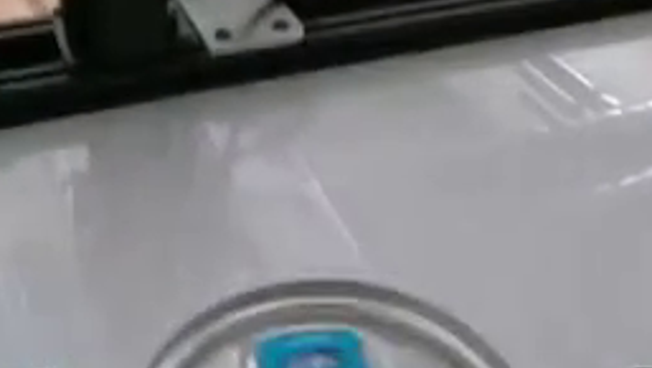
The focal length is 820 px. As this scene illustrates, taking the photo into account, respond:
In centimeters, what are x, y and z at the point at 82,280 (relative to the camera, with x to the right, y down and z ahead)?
(-9.3, 3.7, 30.7)

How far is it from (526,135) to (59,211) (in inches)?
8.37

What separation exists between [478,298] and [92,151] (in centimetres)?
18.5

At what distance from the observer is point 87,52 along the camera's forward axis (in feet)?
1.285

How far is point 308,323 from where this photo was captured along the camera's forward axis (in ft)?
0.373

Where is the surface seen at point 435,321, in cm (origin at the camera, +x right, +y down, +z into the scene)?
(1.5, 1.9, 11.3)

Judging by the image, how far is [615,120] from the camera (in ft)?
1.322

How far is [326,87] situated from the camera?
0.420 metres

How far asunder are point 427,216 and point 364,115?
79mm

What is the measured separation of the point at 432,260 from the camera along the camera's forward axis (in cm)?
32.2

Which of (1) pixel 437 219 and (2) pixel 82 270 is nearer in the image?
(2) pixel 82 270

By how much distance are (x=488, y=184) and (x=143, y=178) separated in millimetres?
149

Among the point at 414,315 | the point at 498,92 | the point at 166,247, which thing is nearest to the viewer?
the point at 414,315

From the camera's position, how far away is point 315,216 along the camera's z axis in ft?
1.116

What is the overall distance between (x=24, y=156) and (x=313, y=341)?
0.294m

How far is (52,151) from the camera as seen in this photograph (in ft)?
1.222

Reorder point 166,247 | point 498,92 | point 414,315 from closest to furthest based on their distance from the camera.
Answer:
point 414,315, point 166,247, point 498,92

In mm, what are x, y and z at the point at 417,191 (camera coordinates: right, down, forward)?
(38, 4, 356)

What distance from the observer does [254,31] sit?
415 millimetres

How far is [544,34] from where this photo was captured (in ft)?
1.544

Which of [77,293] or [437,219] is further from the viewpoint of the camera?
[437,219]

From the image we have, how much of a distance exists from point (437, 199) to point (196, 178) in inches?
4.08

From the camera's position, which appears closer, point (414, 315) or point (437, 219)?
point (414, 315)
